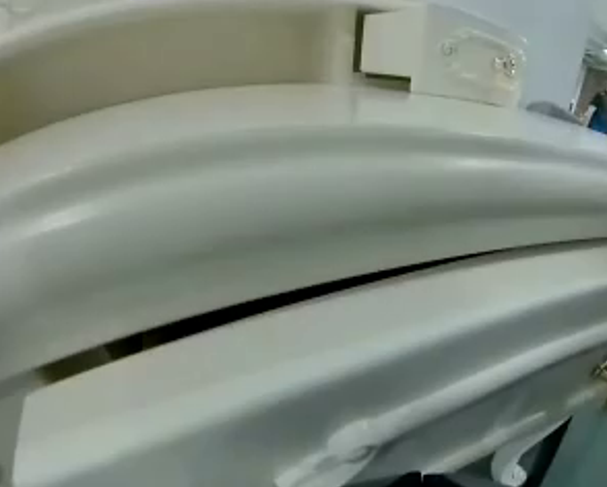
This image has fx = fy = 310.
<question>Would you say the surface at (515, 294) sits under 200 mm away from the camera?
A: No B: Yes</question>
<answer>B</answer>
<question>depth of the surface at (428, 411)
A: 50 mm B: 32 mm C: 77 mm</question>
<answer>C</answer>
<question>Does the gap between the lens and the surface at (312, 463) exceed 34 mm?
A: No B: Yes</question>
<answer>B</answer>
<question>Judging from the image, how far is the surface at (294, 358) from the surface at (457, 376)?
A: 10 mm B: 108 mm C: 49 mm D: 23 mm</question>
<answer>C</answer>
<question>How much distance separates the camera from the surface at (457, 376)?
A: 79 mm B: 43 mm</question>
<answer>A</answer>
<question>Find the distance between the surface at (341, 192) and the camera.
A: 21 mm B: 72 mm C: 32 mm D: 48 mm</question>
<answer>B</answer>
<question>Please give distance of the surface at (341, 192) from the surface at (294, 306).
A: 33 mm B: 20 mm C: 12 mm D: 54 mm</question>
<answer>A</answer>
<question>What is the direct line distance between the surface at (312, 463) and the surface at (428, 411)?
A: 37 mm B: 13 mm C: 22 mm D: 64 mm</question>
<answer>A</answer>
